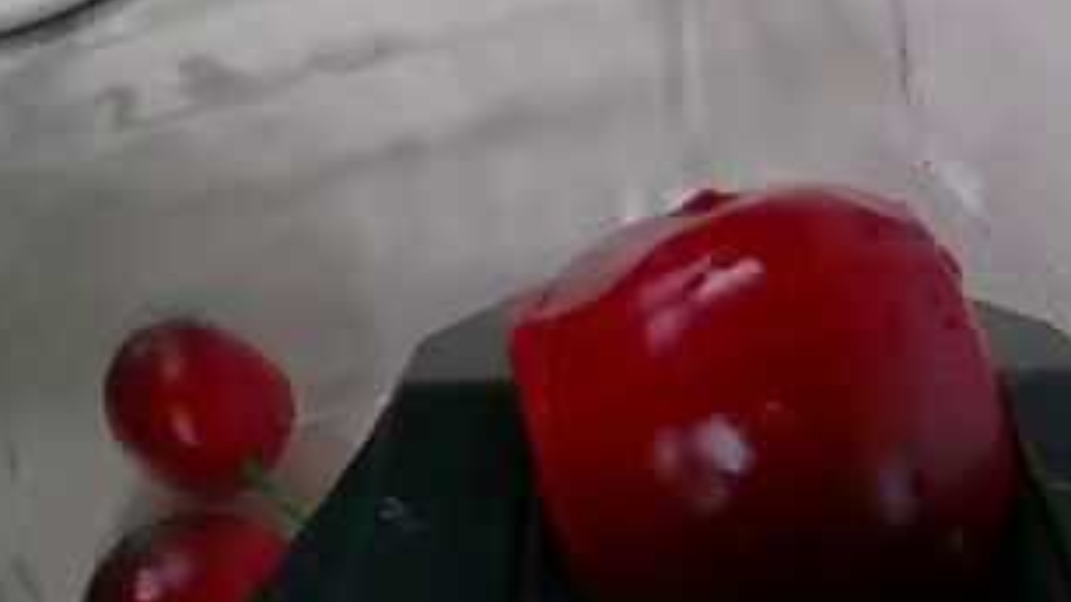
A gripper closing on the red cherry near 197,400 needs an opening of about 3.1 cm.
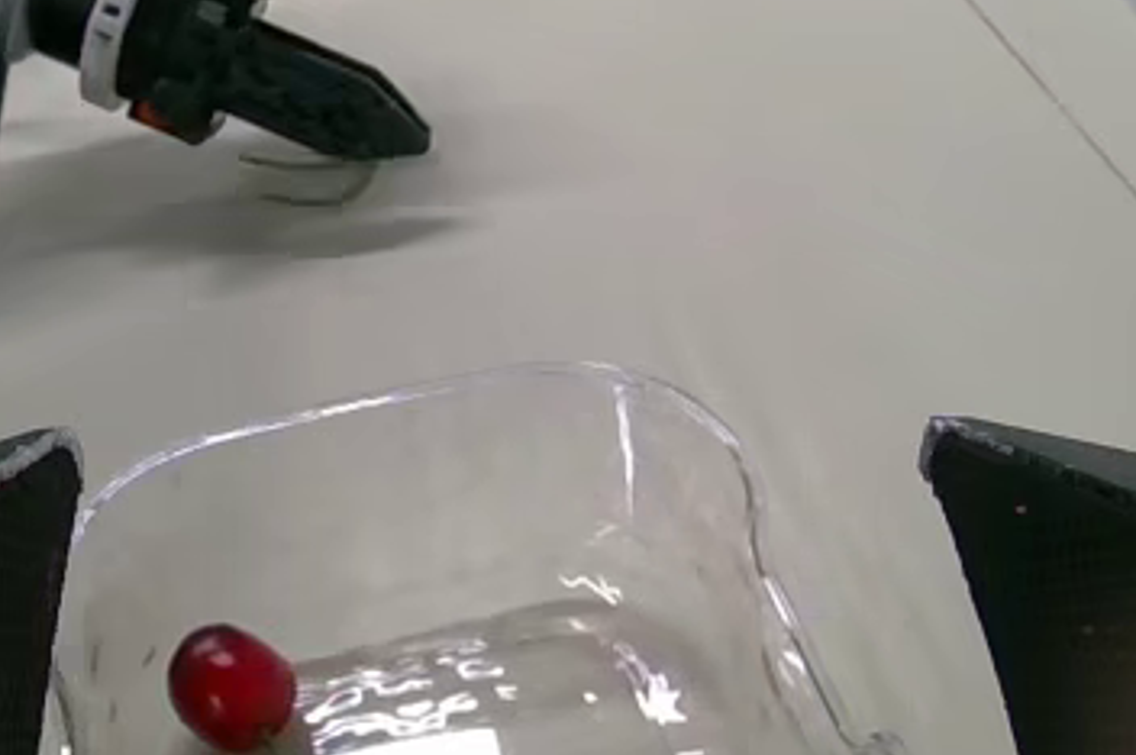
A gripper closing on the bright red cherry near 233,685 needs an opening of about 3.1 cm.
